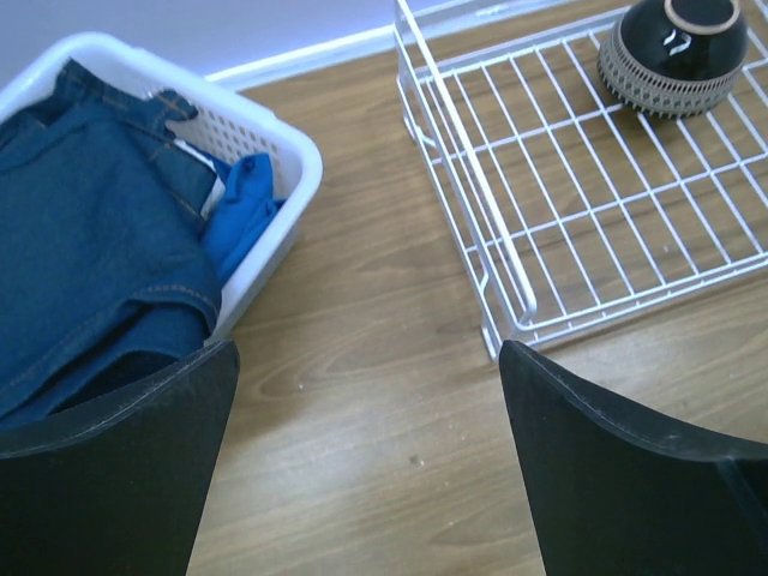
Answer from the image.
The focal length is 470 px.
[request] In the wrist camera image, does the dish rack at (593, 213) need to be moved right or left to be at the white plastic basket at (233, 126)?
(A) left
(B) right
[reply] (A)
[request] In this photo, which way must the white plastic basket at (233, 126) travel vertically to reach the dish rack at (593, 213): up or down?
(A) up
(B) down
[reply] (B)
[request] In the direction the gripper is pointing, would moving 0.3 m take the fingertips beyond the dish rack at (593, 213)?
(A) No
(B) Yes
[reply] (B)
